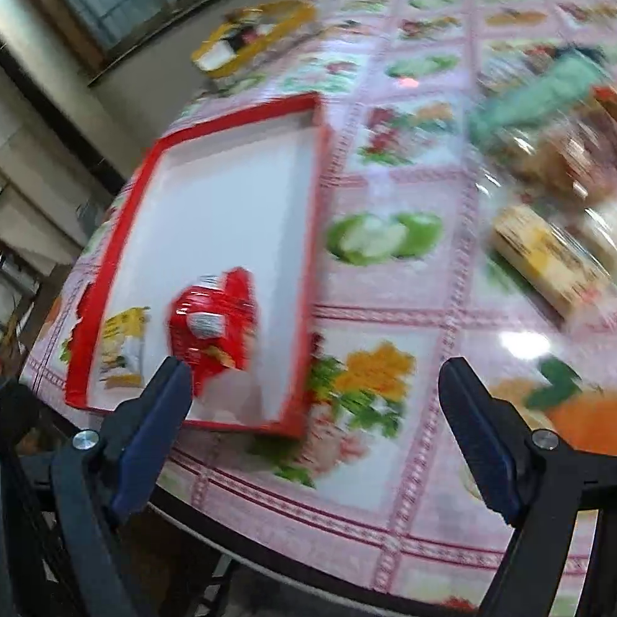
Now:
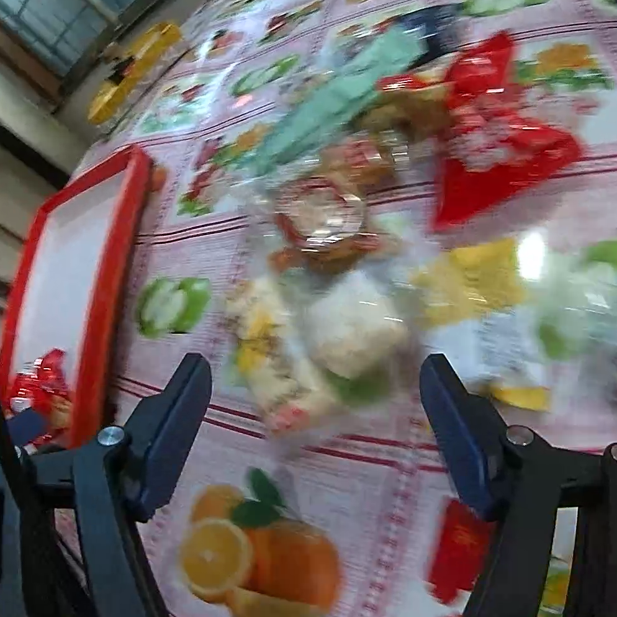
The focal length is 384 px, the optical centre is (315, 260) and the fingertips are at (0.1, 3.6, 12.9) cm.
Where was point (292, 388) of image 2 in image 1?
[586, 276]
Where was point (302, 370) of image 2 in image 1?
[589, 263]
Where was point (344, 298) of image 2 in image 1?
[614, 216]
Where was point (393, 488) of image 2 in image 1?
out of view
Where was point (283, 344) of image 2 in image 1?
[566, 247]
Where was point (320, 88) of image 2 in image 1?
[528, 83]
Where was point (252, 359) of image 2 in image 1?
[544, 258]
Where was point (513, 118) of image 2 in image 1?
out of view
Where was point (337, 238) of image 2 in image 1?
[596, 181]
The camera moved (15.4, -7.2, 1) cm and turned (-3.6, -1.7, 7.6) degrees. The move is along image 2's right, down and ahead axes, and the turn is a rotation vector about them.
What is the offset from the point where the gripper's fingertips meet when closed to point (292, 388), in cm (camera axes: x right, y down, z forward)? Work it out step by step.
Match in image 1: (586, 276)
Lens distortion: too large to triangulate
Estimated depth ≈ 14.8 cm
Right of the camera ≈ -0.9 cm
Down from the camera ≈ 5.1 cm
Offset = (right, down, depth) − fingertips = (-0.9, 5.1, 14.8) − (0.1, 3.6, 12.9) = (-1.0, 1.5, 1.9) cm
Between the fingers? no
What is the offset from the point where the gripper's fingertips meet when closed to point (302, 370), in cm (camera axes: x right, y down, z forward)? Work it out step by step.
Match in image 1: (589, 263)
Lens distortion: too large to triangulate
Estimated depth ≈ 15.1 cm
Right of the camera = (x − centre x) × depth ÷ focal length = (302 − 315) × 15.1 ÷ 384 = -0.5 cm
Down from the camera = (y − centre y) × depth ÷ focal length = (370 − 260) × 15.1 ÷ 384 = 4.3 cm
Offset = (right, down, depth) − fingertips = (-0.5, 4.3, 15.1) − (0.1, 3.6, 12.9) = (-0.6, 0.7, 2.2) cm
Between the fingers? no
